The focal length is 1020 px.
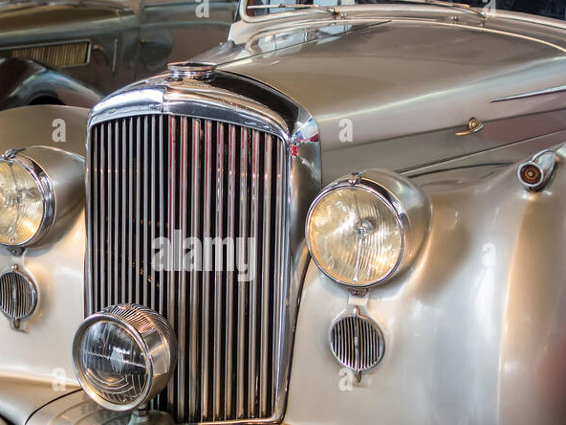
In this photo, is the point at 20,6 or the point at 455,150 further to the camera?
the point at 20,6

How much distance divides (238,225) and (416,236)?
0.40m

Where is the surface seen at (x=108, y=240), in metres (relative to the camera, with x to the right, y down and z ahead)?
(-0.41, 0.07, 2.37)

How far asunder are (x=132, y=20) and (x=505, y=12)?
3.57 metres

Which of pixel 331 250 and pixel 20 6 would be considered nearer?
pixel 331 250

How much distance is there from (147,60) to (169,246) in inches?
178

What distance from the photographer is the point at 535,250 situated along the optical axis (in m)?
2.01

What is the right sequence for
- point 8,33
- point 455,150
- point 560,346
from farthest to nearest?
point 8,33 → point 455,150 → point 560,346

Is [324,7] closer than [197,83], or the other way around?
[197,83]

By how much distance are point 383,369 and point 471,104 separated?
97cm

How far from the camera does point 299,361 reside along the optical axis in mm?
2166

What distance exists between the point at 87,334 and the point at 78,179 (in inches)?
19.8

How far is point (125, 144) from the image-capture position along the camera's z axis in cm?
233

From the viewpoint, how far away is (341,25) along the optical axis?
3.34 m

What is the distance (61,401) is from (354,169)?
87 cm

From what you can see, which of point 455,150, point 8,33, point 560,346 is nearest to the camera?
point 560,346

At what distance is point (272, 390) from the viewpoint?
220 centimetres

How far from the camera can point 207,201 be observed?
2.23 m

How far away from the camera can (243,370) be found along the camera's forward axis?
2221 mm

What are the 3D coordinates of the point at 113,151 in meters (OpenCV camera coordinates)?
(-0.39, -0.14, 2.35)

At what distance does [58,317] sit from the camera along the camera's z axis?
243cm

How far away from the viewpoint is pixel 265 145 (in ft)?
7.24

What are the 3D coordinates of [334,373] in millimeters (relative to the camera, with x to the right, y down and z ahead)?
(107, 336, 2123)
